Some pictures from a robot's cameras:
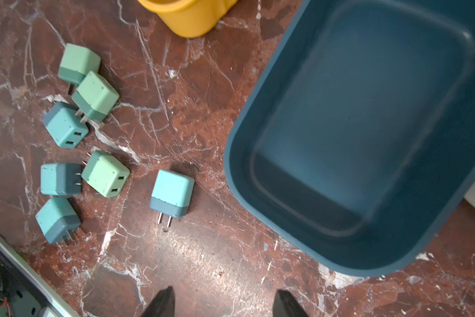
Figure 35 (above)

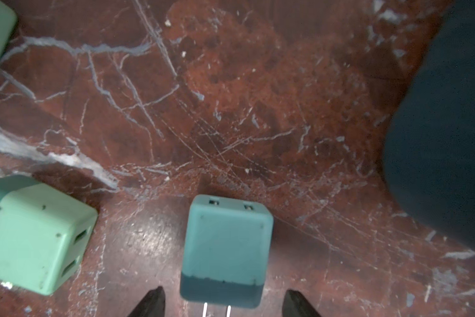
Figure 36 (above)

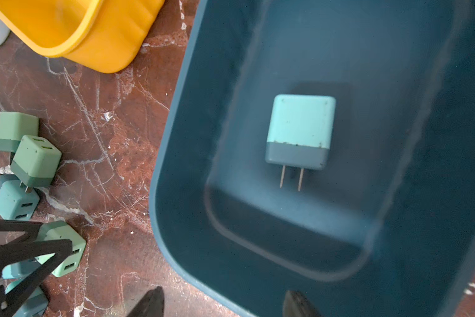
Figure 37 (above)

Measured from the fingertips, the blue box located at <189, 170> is 9.5 cm away.
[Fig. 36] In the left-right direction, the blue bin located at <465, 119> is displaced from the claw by 7.8 cm right.
